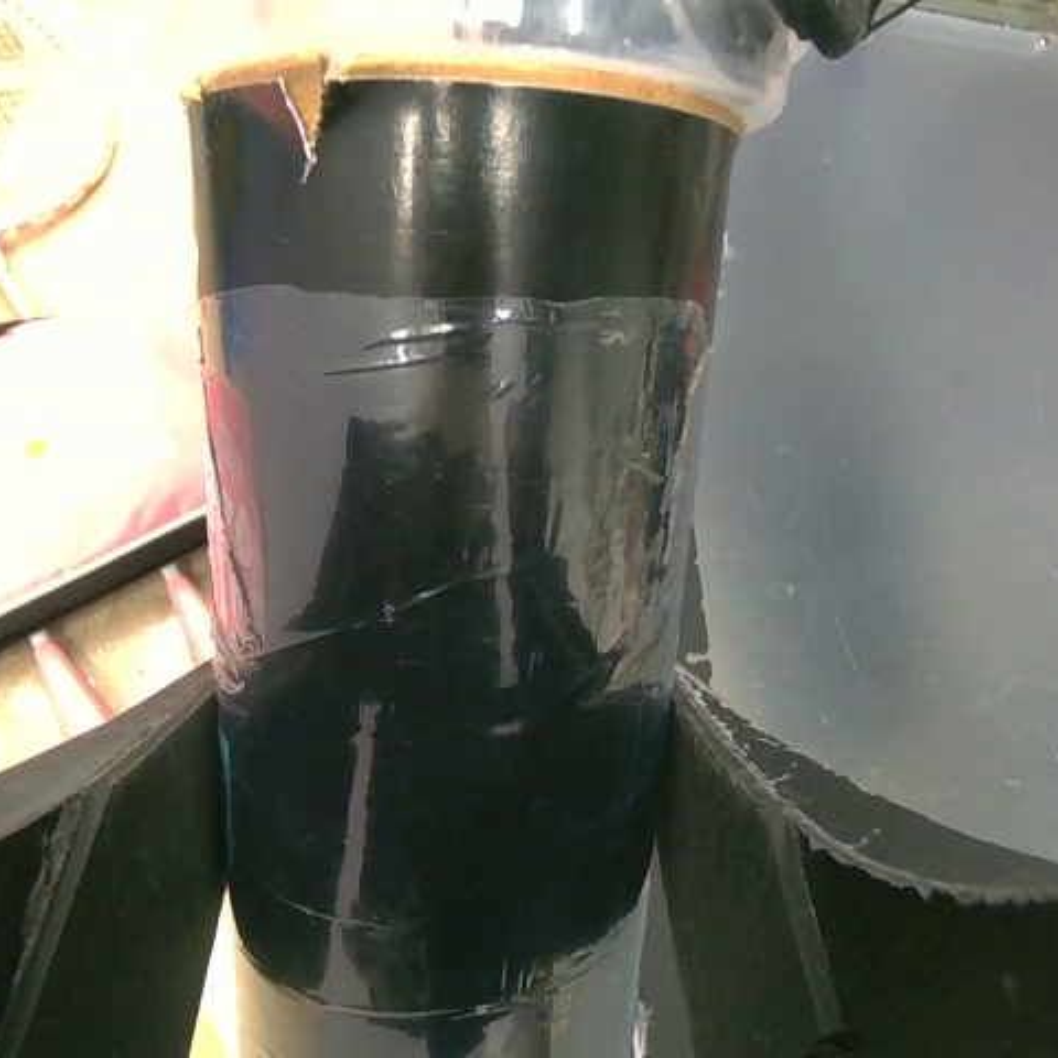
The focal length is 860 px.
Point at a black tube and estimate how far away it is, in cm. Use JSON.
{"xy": [461, 265], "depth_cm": 8.0}
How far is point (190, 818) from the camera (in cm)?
11.4
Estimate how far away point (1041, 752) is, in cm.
40.2
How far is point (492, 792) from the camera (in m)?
0.097
